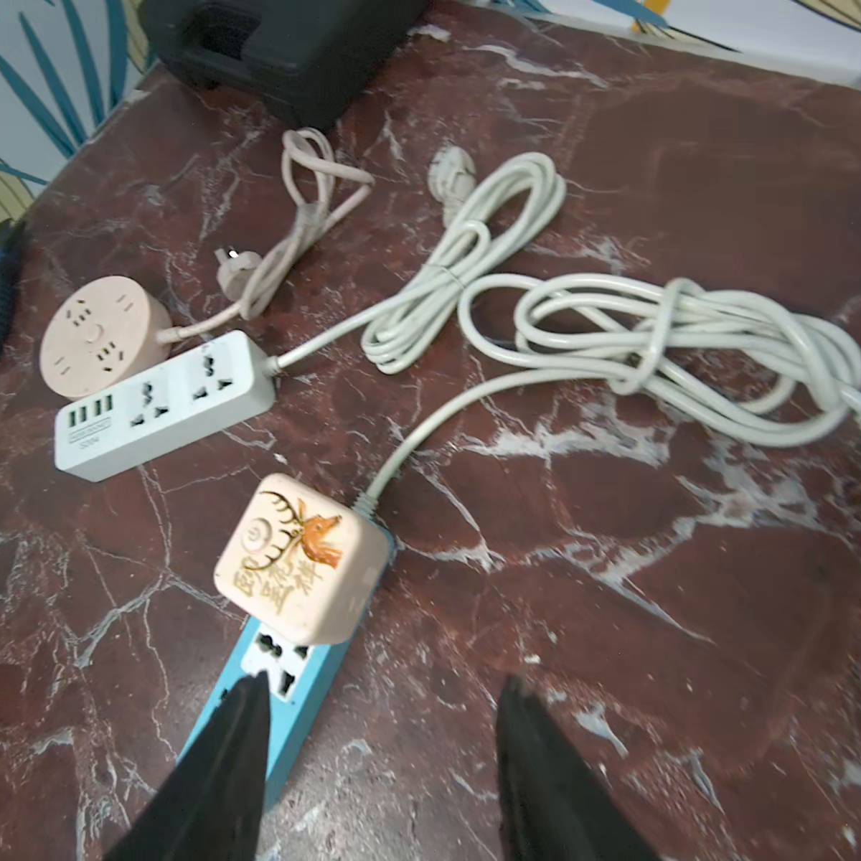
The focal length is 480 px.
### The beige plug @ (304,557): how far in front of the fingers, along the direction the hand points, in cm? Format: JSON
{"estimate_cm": 10.1}

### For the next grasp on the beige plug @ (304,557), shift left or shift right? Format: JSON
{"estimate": "left"}

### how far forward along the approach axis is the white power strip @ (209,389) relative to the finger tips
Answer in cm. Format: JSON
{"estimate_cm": 24.2}

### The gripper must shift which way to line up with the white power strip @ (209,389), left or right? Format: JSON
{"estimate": "left"}

